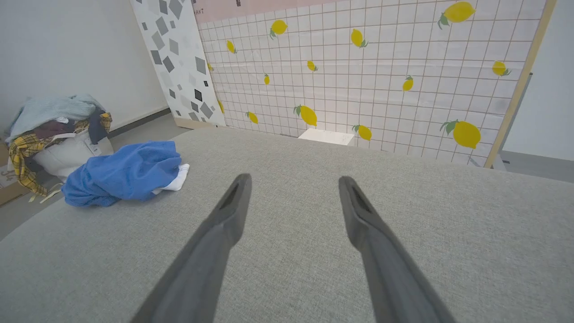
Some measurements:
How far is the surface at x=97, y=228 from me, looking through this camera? About 31 cm.
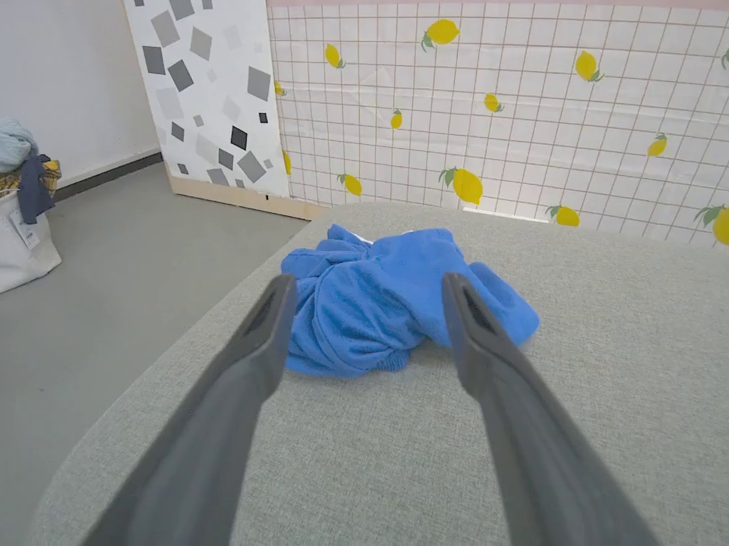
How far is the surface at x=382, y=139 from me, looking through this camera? About 100 cm.
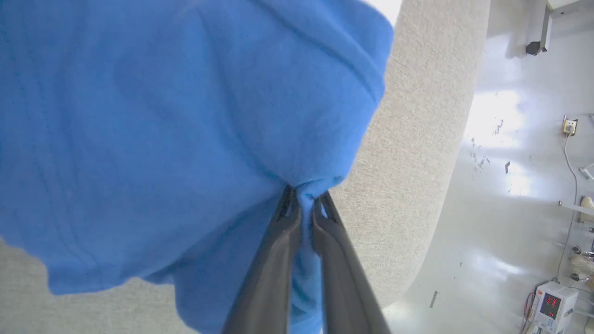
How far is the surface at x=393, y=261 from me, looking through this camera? About 23 cm.
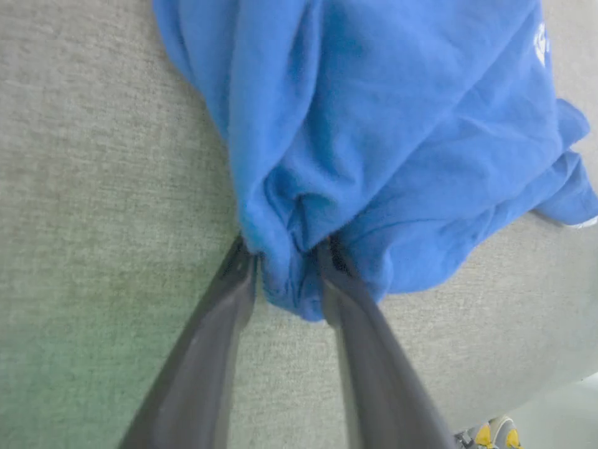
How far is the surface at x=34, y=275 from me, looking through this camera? About 7 cm.
